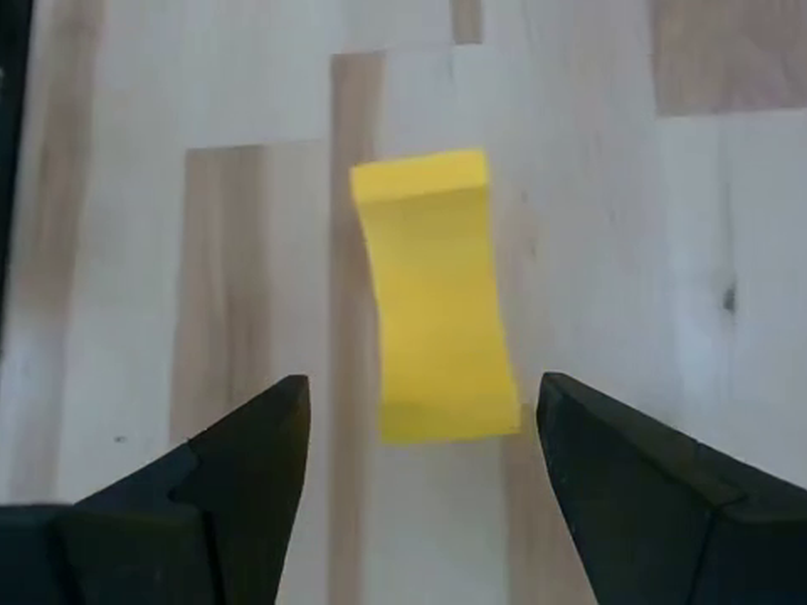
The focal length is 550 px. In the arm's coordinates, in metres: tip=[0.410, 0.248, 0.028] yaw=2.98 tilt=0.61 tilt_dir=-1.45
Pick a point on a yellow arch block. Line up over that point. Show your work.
Yellow arch block: pixel (434, 294)
Going straight down, the gripper lands at: (429, 400)
Error right in the image ≈ 0.002 m
Error up in the image ≈ 0.025 m
Image right, in the arm's axes = (cos(yaw), sin(yaw)) = (cos(2.98), sin(2.98)) = (-0.987, 0.161)
Image up, in the arm's axes = (-sin(yaw), cos(yaw)) = (-0.161, -0.987)
Move = error right × image right + error up × image up = 0.002 × (-0.987, 0.161) + 0.025 × (-0.161, -0.987) = (-0.006, -0.024) m
Goal = tip + move = (0.410, 0.248) + (-0.006, -0.024) = (0.404, 0.224) m
Length of the move = √((-0.006)² + (-0.024)²) = 0.025 m
Lined up already (within 0.02 m)? 0.025 ≥ 0.02, so no
